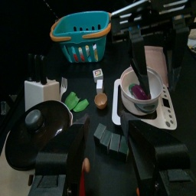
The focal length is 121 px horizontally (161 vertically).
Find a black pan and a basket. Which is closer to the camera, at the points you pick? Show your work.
Black pan: at (35, 126), depth ≈ 18.8 cm
Basket: at (80, 35), depth ≈ 46.4 cm
Depths: 18.8 < 46.4
Closer: black pan
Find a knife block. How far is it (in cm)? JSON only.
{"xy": [38, 88], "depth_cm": 30.3}
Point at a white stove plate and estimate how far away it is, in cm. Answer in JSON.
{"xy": [164, 115], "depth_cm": 32.9}
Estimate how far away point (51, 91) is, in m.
0.323
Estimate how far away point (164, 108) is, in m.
0.342
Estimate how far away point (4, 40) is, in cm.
43.8
